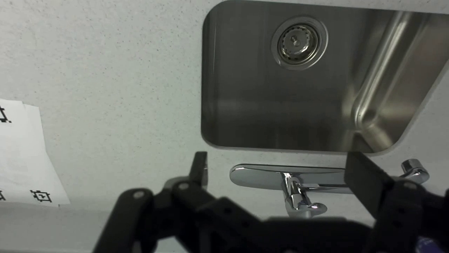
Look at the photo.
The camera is 14.8 in above the work surface.
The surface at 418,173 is 5.8 in above the work surface.
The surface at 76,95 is 0.0 in above the work surface.
